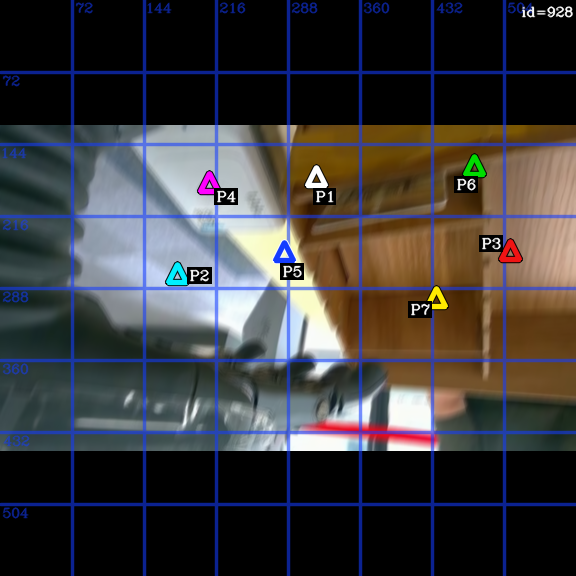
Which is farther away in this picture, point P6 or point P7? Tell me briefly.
Farther: point P7
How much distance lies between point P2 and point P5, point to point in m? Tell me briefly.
The distance is about 2.109 metres.
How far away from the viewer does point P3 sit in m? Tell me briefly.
I'd say 0.199 metres.
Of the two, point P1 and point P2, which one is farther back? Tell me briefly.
I'd go with point P2.
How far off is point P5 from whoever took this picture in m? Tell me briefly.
It's about 0.354 metres away.
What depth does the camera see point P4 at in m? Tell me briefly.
It's roughly 0.233 metres from the lens.
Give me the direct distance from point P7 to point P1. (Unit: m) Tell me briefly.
The distance is about 0.131 metres.
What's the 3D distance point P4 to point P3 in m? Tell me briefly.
Somewhere around 0.208 metres.
